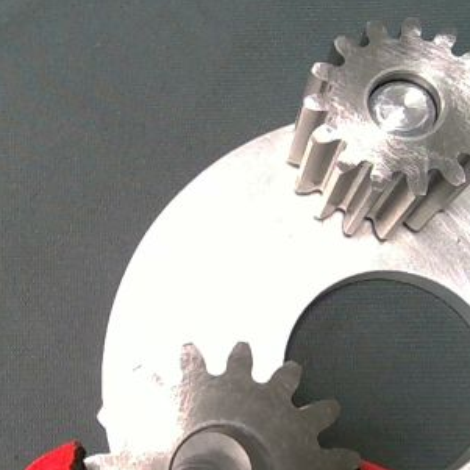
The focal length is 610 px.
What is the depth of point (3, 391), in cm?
15.5
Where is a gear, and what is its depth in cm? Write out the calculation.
Pixel: (397, 131)
Endpoints: (327, 62), (459, 190)
Span in the image = √((459 - 327)² + (190 - 62)²) = 184 px
Real span ≈ 3.9 cm
Depth = focal length · real span / span in the image = 610 · 3.9 / 184 = 12.9 cm
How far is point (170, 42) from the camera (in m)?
0.17
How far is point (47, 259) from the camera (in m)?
0.16
